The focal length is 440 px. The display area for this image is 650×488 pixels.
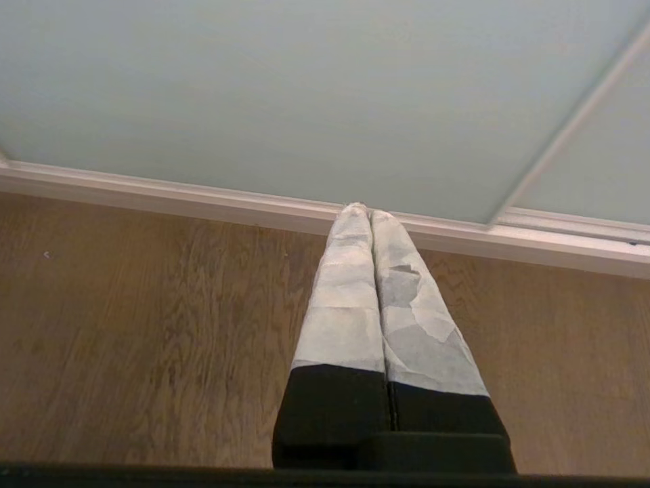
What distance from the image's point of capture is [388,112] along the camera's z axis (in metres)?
0.510

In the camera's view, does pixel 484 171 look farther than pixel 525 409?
No

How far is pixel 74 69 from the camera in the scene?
513 millimetres

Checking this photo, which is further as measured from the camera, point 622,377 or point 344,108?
point 622,377

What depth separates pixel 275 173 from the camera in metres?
0.649

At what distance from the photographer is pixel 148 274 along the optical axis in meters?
0.721

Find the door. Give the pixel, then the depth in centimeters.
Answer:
(264,89), 50.3 centimeters

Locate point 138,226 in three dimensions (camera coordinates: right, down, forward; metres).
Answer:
(-0.326, -0.030, 0.757)

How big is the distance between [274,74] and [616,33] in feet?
1.104

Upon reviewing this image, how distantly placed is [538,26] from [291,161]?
342mm

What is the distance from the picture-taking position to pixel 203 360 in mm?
668

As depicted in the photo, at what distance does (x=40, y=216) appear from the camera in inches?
29.66

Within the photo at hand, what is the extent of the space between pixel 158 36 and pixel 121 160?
27.5 centimetres

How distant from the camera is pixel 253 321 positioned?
69.9cm

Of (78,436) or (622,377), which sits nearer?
(78,436)

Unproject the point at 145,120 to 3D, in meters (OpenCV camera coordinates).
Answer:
(-0.242, -0.165, 0.584)

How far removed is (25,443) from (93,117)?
462 mm

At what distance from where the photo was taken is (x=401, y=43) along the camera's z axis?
1.404 feet
